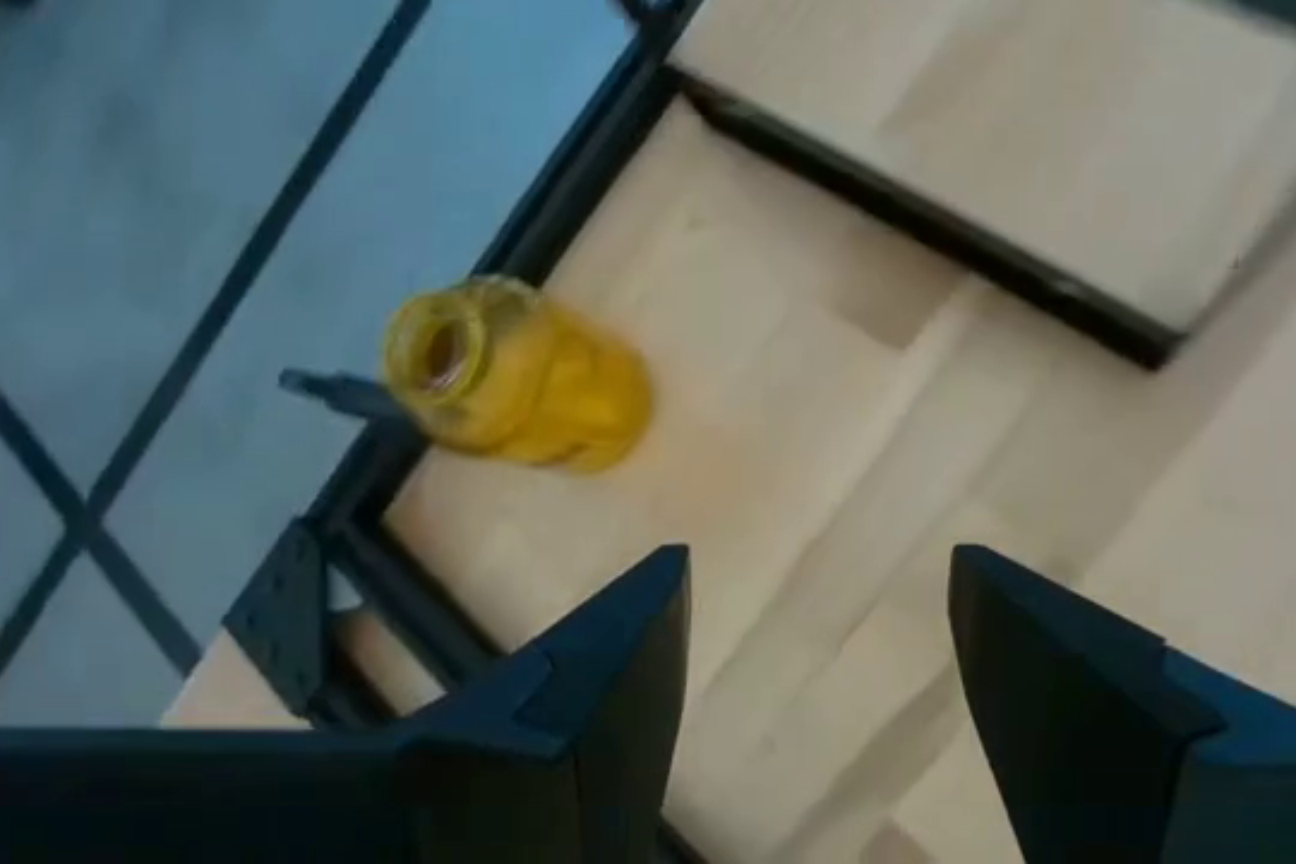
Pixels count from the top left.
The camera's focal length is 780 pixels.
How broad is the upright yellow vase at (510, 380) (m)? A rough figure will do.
0.06
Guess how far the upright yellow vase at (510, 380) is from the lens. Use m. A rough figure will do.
0.24
